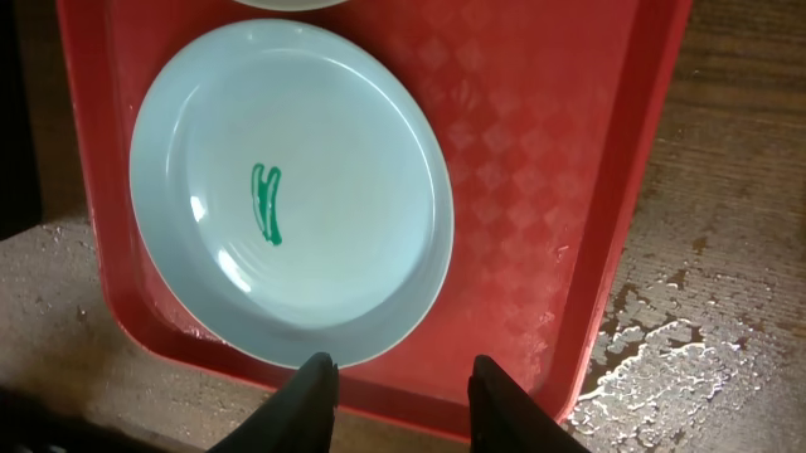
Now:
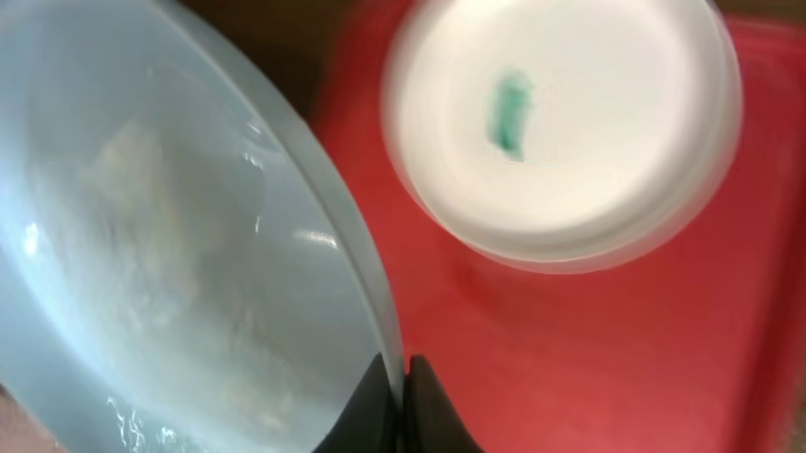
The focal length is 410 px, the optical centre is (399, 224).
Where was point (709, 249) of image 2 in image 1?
out of view
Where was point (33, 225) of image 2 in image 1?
out of view
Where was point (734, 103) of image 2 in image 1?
out of view
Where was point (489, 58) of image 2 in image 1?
out of view
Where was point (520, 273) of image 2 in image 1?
out of view
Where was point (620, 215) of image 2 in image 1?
out of view
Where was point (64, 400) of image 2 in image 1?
out of view
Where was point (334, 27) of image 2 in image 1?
out of view
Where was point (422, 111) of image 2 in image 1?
out of view
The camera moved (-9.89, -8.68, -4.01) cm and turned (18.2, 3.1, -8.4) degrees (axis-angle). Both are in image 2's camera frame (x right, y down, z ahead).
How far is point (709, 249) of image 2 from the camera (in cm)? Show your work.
Match in image 1: out of view, so can't triangulate
Depth by eye ≈ 24.2 cm
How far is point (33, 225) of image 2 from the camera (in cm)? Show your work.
Match in image 1: out of view, so can't triangulate
Depth by eye ≈ 12.5 cm
